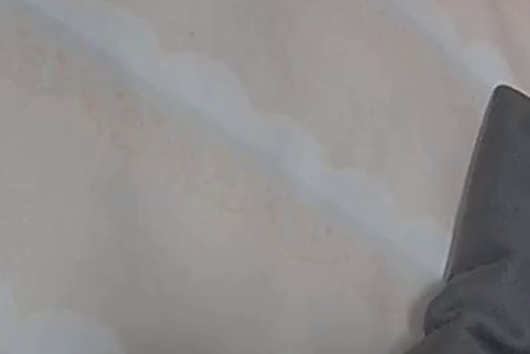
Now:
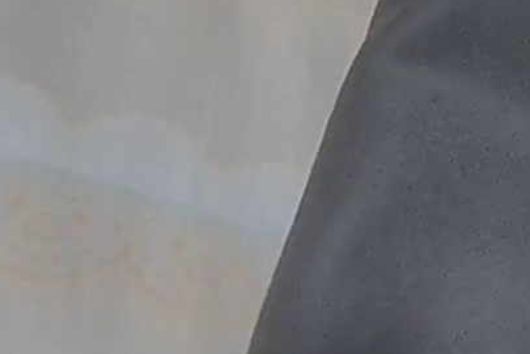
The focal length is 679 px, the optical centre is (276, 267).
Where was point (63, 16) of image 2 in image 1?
[141, 258]
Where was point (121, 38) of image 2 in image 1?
[182, 289]
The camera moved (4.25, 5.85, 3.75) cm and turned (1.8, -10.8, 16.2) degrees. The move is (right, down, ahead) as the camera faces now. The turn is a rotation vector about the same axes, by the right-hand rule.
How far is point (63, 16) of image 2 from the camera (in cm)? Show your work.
Same point in image 1: (141, 258)
Lens distortion: too large to triangulate
Depth by eye ≈ 12.9 cm
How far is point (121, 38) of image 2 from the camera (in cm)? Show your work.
Same point in image 1: (182, 289)
Lens distortion: too large to triangulate
Depth by eye ≈ 13.1 cm
